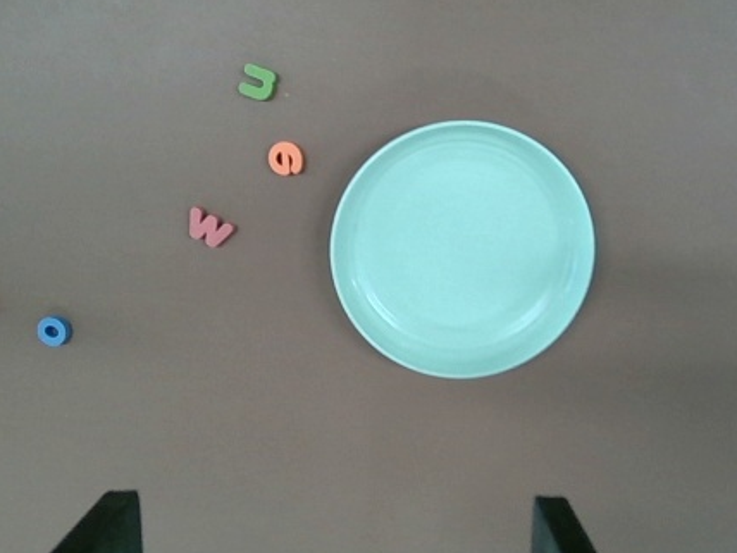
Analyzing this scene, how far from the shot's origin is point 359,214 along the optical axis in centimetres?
51.3

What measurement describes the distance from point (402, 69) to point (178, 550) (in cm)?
46.6

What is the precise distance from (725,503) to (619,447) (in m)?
0.107

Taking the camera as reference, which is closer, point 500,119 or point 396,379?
point 500,119

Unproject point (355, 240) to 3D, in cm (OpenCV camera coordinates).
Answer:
(-1.0, -2.8, 51.9)

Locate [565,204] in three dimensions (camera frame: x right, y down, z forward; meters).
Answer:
(0.147, -0.054, 0.493)

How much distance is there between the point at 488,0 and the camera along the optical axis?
479 mm

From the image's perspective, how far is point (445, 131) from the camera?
19.13 inches

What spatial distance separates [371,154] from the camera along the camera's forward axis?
513 millimetres

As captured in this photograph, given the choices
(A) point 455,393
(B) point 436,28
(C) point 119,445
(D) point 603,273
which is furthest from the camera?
(C) point 119,445

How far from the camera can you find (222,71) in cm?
50.6

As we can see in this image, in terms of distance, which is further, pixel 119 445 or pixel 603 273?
pixel 119 445

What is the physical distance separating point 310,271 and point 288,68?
0.158 meters

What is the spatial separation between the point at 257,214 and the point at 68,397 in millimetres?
237

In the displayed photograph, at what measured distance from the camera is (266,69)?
0.501 meters

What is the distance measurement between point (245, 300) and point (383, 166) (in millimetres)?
160

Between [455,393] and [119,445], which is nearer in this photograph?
[455,393]

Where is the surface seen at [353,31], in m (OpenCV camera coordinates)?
(-0.011, -0.181, 0.492)

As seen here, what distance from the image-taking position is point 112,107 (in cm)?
52.0

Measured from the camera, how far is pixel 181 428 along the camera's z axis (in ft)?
1.913

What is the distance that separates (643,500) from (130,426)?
17.63 inches

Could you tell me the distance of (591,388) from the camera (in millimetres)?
544

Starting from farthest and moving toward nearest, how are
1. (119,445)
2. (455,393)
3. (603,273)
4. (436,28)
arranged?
(119,445), (455,393), (603,273), (436,28)
